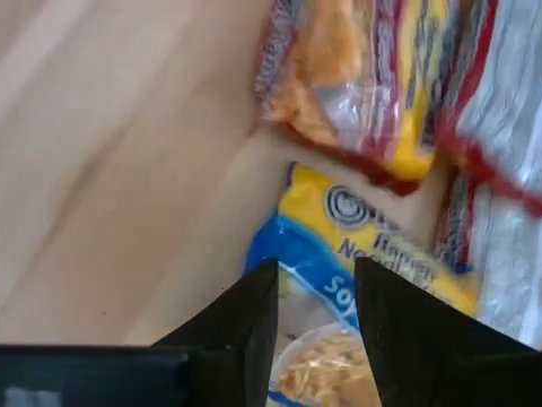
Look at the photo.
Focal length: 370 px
- Distance of the blue-and-yellow packet seen at [369, 244] from the lens, in m? Number only.
= 0.179
- Between the point at [202, 331] and the point at [261, 226], which is at greater depth?
= point at [261, 226]
- Tell me how far into the scene the point at [471, 249] sits, measured from the camera. Use m. Number only.
= 0.229
- What's the range from the camera to the point at [12, 297], in m? Number only.
= 0.148
